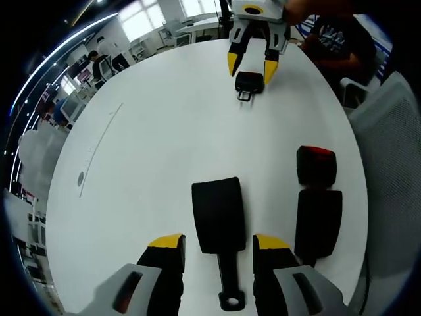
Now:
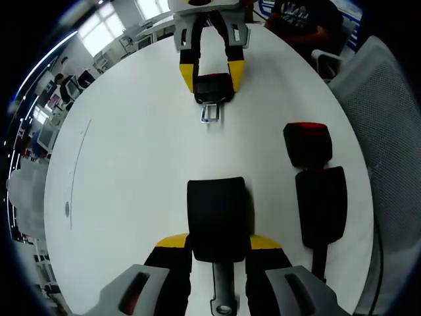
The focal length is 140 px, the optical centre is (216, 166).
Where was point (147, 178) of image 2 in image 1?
[168, 168]
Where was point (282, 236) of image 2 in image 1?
hidden
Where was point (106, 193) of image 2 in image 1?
[125, 174]
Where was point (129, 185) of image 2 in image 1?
[150, 171]
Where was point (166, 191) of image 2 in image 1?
[184, 183]
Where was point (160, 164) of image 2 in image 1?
[183, 159]
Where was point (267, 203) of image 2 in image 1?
[270, 211]
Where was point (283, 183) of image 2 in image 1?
[287, 196]
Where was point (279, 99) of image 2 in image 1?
[299, 121]
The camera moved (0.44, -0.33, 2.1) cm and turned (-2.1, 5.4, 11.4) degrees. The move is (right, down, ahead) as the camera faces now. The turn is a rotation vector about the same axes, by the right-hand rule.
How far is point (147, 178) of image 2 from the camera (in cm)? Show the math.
Match in image 1: (168, 168)
Lens distortion: too large to triangulate
Depth ≈ 16.4 cm
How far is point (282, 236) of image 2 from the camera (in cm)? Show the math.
Match in image 1: hidden, so can't triangulate
Depth ≈ 12.1 cm
